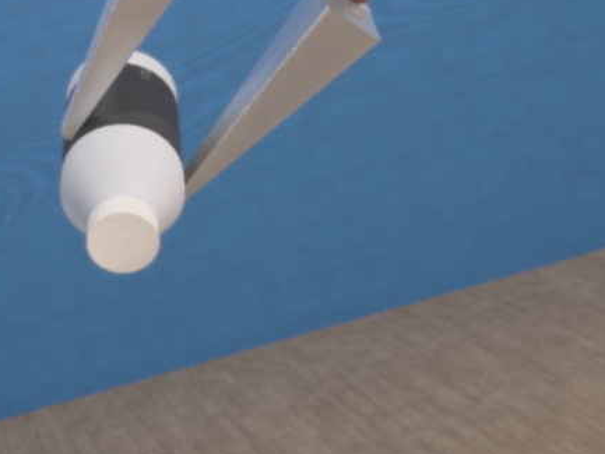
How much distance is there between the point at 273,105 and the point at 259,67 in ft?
0.070

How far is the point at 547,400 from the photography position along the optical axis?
271.8 cm

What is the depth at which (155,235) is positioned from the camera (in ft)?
1.776

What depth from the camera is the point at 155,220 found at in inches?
21.56

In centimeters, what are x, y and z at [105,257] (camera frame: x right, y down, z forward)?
(-8.3, 1.3, 54.4)

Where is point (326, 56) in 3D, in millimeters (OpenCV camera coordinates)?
(10, -74, 563)

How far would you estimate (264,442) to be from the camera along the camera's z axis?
2.794 metres

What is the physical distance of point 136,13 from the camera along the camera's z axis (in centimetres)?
54.5

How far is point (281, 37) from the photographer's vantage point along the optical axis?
58.0 centimetres

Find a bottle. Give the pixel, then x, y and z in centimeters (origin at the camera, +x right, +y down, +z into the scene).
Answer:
(126, 166), at (-7.5, -2.6, 55.5)

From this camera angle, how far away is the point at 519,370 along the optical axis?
288.2cm

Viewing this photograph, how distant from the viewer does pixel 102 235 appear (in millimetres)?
538
